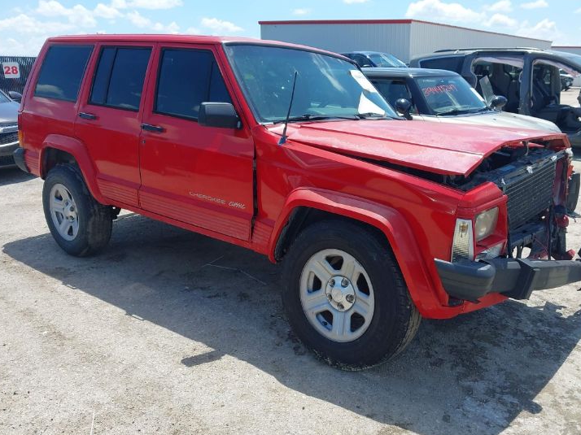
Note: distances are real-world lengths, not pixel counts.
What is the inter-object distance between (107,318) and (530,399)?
2894mm

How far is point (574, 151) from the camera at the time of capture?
10.7m

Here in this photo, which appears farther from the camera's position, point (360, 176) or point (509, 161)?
point (509, 161)

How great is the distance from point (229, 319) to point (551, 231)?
7.87ft

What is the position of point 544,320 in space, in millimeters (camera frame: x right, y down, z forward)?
(1874, 761, 3966)

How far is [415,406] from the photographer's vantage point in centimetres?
300

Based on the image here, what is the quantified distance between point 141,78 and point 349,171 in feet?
7.27

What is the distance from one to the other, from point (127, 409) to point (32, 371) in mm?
785

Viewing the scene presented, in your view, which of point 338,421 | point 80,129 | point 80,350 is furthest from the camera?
point 80,129

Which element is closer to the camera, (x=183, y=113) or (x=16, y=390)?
(x=16, y=390)

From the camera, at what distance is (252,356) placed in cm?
351

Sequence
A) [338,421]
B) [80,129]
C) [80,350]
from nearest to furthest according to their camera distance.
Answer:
[338,421], [80,350], [80,129]

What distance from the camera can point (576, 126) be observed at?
1007 centimetres

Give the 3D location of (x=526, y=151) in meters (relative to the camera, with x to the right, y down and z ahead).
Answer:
(1.59, -0.44, 3.61)

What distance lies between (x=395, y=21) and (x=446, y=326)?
93.8 feet

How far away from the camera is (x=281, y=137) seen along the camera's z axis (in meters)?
3.51

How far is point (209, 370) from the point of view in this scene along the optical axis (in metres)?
3.36

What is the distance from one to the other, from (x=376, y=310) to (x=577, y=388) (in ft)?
4.19

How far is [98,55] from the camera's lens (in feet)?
16.0

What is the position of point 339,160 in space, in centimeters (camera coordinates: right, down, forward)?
(29, -34, 319)

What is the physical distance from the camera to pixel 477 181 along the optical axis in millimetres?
3074

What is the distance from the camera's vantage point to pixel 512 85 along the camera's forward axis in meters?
10.3

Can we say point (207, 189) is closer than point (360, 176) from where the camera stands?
No
